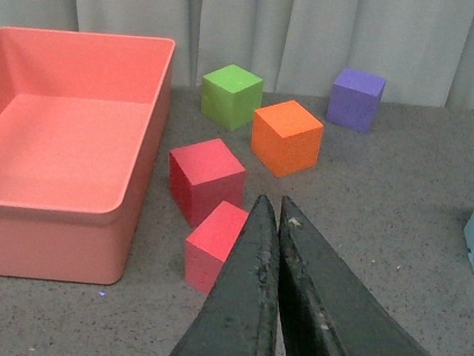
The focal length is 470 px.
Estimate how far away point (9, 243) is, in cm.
37.8
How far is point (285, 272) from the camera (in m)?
0.083
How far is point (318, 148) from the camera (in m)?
0.563
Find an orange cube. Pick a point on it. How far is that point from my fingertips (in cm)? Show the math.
Where the fingertips would meet: at (271, 212), depth ≈ 10.2 cm
Orange cube: at (286, 135), depth ≈ 52.2 cm
Forward = object depth − fingertip depth = 52.2 − 10.2 = 42.0 cm
Right of the fingertips ≈ 5.9 cm
Down from the fingertips ≈ -1.0 cm
Distance = √(forward² + right² + down²) = √(42.0² + 5.9² + (-1.0)²) = 42.4 cm
